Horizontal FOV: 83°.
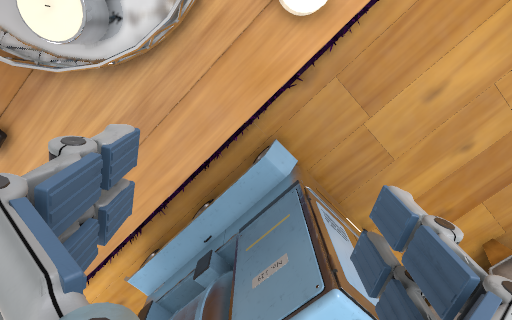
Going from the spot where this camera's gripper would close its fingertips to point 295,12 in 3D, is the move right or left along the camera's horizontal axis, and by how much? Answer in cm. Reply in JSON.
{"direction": "right", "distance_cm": 4.7}

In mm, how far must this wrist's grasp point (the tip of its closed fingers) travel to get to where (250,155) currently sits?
795

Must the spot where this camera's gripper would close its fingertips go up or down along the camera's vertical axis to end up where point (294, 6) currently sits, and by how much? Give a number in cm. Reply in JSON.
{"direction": "up", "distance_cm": 19.7}

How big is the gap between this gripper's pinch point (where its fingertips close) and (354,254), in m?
0.063

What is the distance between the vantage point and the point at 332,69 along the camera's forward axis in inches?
33.08

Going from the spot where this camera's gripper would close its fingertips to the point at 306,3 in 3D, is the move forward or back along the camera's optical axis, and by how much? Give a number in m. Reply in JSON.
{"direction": "forward", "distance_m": 0.184}

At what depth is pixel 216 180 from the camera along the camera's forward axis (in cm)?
97.6

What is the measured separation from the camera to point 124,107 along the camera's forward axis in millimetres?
403

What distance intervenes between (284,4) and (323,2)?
45mm

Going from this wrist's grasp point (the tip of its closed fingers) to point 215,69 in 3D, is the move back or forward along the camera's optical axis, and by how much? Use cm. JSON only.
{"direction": "forward", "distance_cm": 23.6}

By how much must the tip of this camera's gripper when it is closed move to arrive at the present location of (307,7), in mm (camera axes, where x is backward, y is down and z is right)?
(-185, -196, 60)

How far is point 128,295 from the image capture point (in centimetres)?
117.0

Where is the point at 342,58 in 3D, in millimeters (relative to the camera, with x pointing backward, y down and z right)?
(-829, -292, 249)

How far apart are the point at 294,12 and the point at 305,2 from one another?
0.059 feet

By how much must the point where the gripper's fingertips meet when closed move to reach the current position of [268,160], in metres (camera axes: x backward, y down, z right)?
(-0.638, -0.019, 0.035)

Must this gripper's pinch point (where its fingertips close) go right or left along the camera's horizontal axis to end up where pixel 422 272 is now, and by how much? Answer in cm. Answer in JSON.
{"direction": "right", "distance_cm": 6.2}

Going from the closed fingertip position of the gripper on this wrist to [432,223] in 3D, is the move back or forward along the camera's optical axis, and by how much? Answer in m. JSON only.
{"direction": "back", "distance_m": 0.034}

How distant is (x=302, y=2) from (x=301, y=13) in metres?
0.012

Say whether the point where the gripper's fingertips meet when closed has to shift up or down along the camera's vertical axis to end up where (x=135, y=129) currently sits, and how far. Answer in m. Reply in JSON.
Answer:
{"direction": "up", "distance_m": 0.034}

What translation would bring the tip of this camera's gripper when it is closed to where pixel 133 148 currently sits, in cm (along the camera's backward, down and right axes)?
(1.7, -2.5, -5.5)
